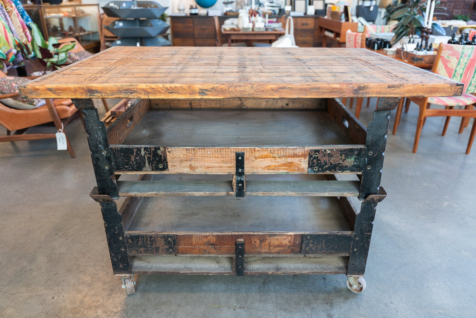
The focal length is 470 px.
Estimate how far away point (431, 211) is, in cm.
202.7
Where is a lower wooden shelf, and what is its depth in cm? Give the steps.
Location: (229, 266)
Opposite edges: (130, 264), (347, 264)
Size in the image = 347 - 130 = 217 px
Physical size ~ 73.3 cm
Depth = focal length * physical size / size in the image = 470 * 73.3 / 217 = 158.8 cm
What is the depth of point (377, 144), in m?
1.427
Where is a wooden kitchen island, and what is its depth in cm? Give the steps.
Location: (237, 157)
Opposite edges: (20, 90), (460, 93)
Size in the image = sqrt((460 - 20)**2 + (93 - 90)**2) = 440 px
Physical size ~ 145.1 cm
Depth = focal length * physical size / size in the image = 470 * 145.1 / 440 = 155.0 cm
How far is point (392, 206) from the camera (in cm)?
206.3
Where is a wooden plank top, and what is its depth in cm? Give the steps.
Location: (236, 77)
Opposite edges: (23, 86), (459, 83)
Size in the image = sqrt((459 - 23)**2 + (86 - 83)**2) = 436 px
Physical size ~ 132.2 cm
Depth = focal length * physical size / size in the image = 470 * 132.2 / 436 = 142.5 cm
